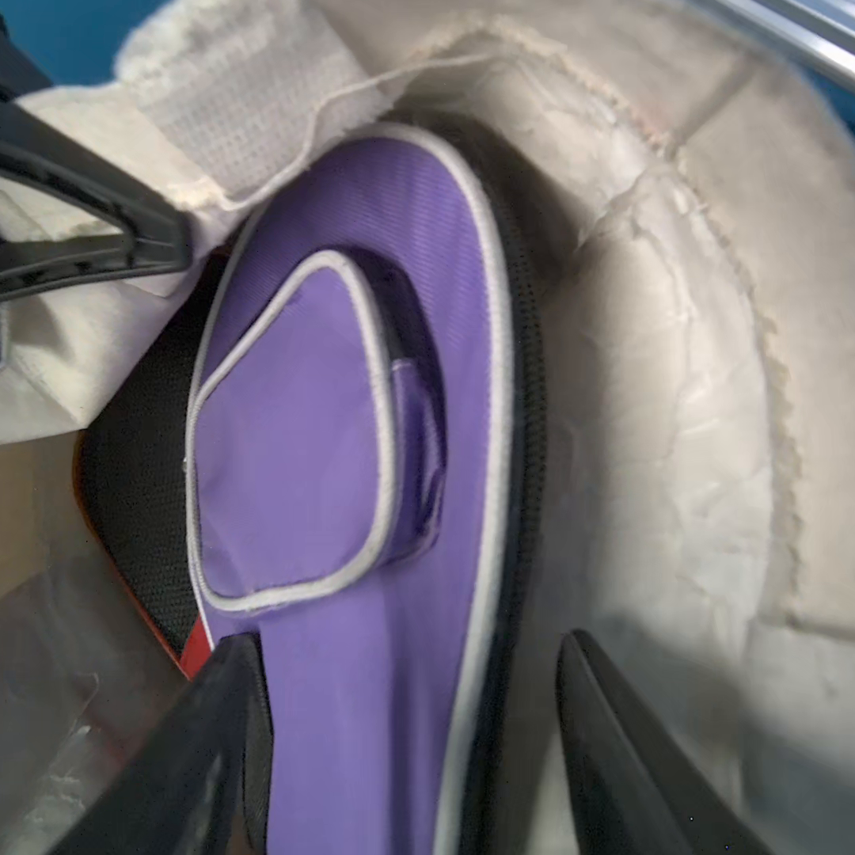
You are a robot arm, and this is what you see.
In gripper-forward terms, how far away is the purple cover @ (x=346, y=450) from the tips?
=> 49 mm
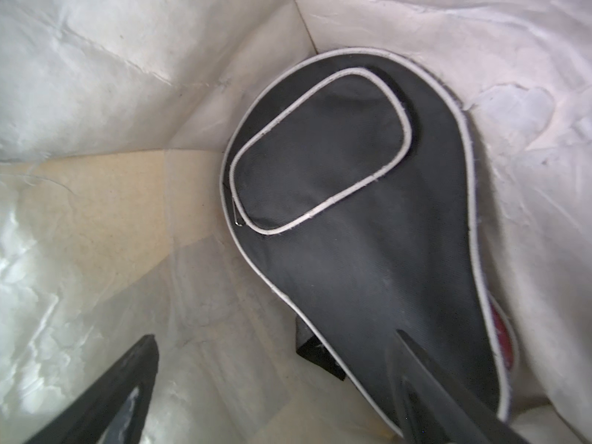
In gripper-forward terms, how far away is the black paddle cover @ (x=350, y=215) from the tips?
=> 109 mm
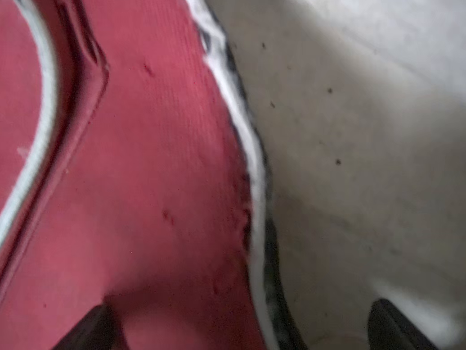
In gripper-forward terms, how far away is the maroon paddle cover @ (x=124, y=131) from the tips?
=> 24 mm
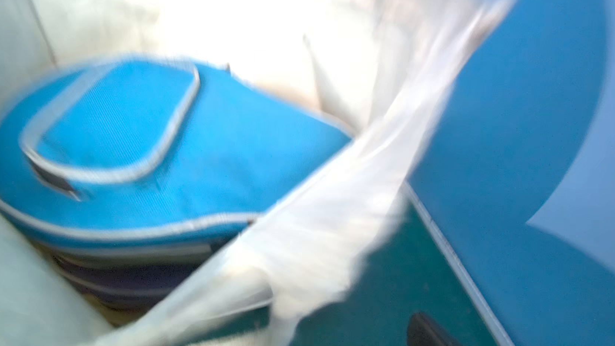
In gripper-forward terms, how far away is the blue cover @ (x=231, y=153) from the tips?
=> 122 mm
